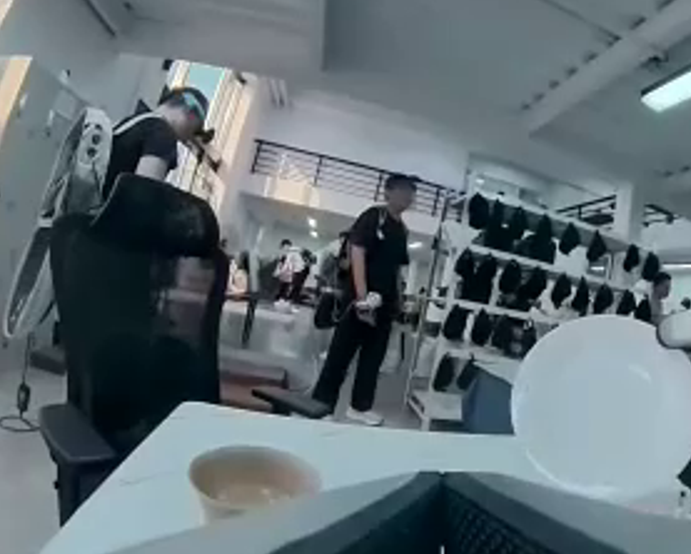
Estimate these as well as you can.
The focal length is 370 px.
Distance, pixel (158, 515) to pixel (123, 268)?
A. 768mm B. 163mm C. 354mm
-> A. 768mm
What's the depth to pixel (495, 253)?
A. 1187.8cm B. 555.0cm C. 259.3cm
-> C. 259.3cm
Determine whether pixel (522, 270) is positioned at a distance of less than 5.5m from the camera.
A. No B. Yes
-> B. Yes
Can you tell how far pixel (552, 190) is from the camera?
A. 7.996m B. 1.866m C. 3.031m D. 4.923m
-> D. 4.923m
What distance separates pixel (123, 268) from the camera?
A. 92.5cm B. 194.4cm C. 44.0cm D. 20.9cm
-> A. 92.5cm
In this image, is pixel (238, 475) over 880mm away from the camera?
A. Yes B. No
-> B. No
